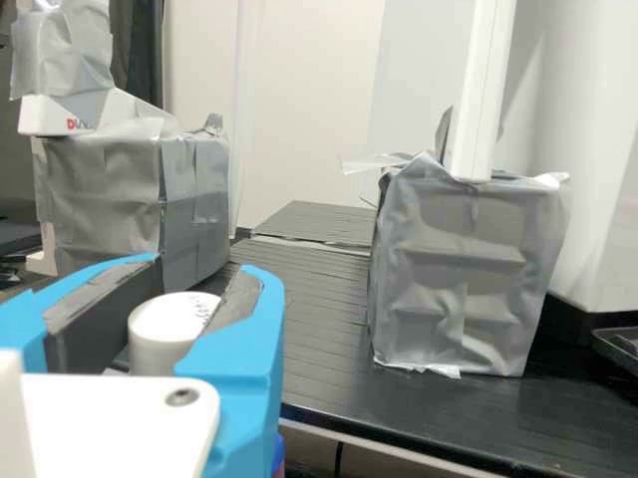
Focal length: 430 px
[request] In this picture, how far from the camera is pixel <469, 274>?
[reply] about 242 millimetres
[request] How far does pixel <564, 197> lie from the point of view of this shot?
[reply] about 227 millimetres
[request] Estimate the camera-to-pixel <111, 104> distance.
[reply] about 319 millimetres
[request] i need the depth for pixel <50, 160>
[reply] about 295 millimetres
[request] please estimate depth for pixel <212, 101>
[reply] about 1115 millimetres
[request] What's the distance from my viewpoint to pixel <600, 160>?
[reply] about 242 millimetres
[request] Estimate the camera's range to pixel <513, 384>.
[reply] about 248 millimetres
